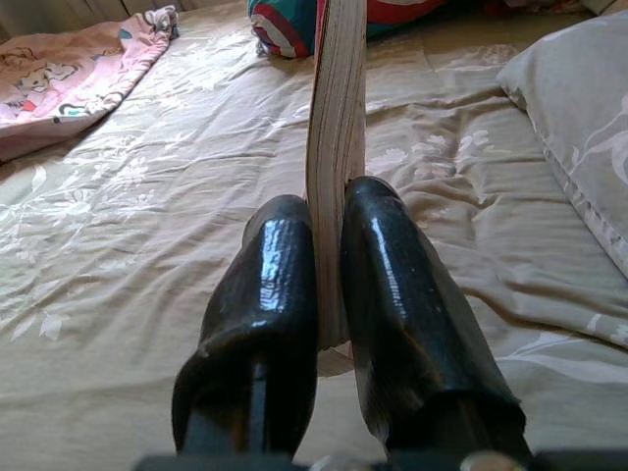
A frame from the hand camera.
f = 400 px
- Is the spot at pixel (162, 319) at less than 60 cm from the camera?
= yes
- please estimate depth for the spot at pixel (328, 228)
Use cm.
= 8.2
- How much distance separates the camera from the spot at pixel (90, 295) in cm?
= 47.6
- From the camera's viewpoint, is the spot at pixel (308, 160) closer in than the spot at pixel (286, 150)?
= yes
- Camera distance of the spot at pixel (407, 115) in cm?
= 62.3
- Report the depth value at the spot at pixel (587, 102). Use cm.
= 42.3
- How far apart are the spot at pixel (90, 295) and the spot at pixel (308, 160) in real space, point to point in cm?
= 48.1
